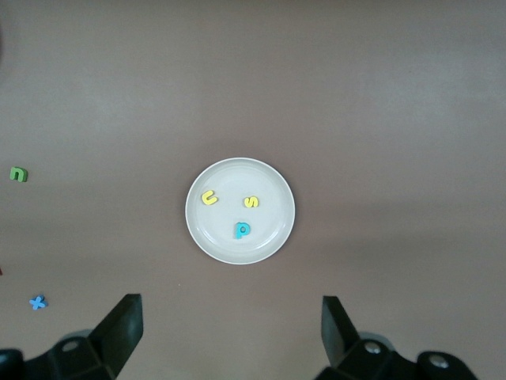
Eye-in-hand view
(1) 0.5 m of clearance, enough for the plate? Answer yes or no.
Solution: yes
(2) At what distance from the camera does the plate appear?
Solution: 0.571 m
